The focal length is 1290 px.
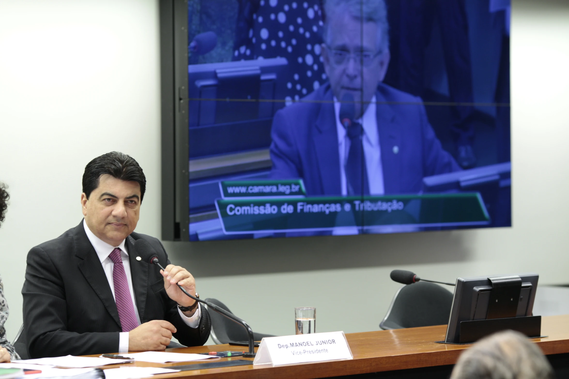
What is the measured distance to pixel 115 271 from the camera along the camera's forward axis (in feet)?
17.0

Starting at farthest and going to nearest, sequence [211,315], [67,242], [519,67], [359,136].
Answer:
[519,67]
[359,136]
[211,315]
[67,242]

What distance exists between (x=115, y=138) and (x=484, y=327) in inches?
154

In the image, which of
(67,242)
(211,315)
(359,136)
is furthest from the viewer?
(359,136)

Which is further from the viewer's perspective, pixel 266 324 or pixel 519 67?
pixel 519 67

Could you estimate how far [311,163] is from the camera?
8633 mm

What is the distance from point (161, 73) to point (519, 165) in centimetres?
361

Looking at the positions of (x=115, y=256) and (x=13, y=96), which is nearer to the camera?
(x=115, y=256)

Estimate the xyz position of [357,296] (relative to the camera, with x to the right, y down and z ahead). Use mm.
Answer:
(543, 797, 9625)

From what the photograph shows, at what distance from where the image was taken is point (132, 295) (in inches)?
205

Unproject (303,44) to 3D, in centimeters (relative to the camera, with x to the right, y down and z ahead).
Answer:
(12, -96, 858)

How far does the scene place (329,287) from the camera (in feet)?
31.1

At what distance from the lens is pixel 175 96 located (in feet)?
26.6

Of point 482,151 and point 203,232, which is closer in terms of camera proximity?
point 203,232

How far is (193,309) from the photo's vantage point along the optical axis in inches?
206

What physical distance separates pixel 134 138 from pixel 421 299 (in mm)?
2132

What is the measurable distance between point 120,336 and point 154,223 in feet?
12.6

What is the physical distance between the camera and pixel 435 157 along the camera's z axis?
933 centimetres

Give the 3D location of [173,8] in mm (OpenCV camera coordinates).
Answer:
(-696, -1143, 8156)

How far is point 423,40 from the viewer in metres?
9.30

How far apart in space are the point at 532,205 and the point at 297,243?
8.20ft

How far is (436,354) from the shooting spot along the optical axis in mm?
4488

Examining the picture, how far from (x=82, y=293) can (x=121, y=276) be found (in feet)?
0.94
